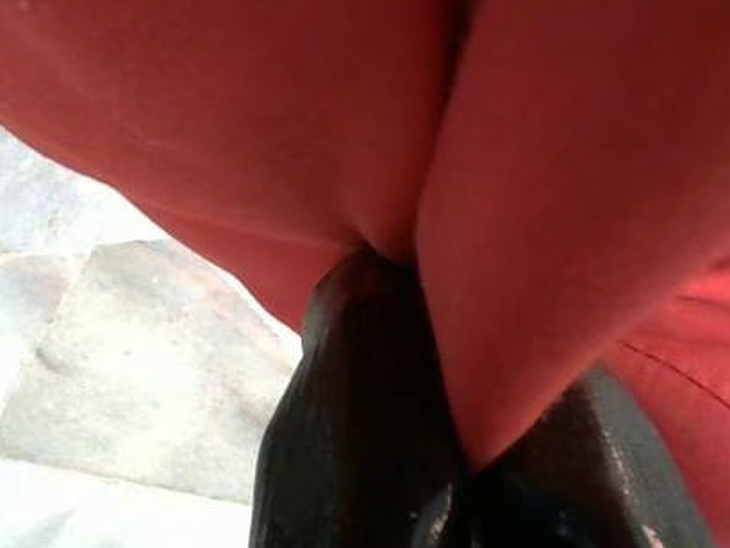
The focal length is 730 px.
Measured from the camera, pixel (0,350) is 25 inches away.
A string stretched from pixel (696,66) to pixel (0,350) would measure 27 inches.
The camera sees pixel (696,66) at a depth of 3 inches.
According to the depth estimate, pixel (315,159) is 3 inches from the camera.
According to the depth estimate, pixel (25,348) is 25 inches from the camera.
